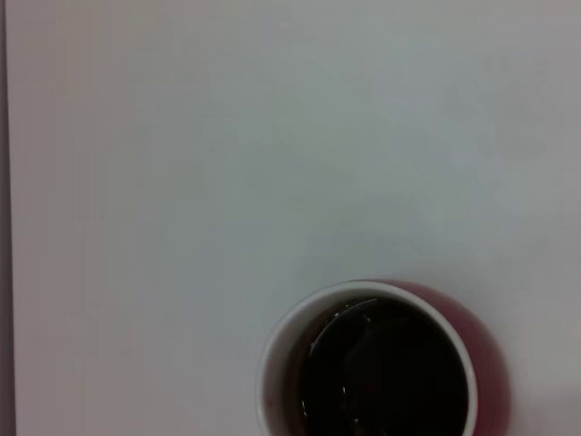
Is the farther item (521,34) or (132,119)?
(132,119)

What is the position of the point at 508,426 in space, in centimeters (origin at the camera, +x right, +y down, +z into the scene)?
(9.4, 9.0, 29.2)

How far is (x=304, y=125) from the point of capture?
358mm

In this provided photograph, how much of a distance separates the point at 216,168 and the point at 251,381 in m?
0.12

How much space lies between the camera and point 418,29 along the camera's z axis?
13.61 inches

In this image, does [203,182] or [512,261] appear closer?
[512,261]

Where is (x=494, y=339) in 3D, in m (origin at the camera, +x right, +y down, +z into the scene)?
(0.091, 0.055, 0.301)

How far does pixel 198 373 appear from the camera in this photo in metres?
0.35

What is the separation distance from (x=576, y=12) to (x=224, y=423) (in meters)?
0.27

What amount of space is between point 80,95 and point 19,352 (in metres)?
0.17

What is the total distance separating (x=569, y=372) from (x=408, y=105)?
0.478 feet

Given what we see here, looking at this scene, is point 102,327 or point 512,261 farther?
point 102,327

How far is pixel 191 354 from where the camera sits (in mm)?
354

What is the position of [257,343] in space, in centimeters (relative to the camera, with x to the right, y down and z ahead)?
(-1.7, 6.5, 34.3)

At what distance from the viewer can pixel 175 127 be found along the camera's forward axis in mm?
389

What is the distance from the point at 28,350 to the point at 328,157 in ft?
0.72

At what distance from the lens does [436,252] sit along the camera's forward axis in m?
0.32

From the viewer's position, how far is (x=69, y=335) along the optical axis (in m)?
0.39

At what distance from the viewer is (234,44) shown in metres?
0.39

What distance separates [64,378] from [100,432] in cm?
4.0

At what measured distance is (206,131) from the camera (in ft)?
1.25
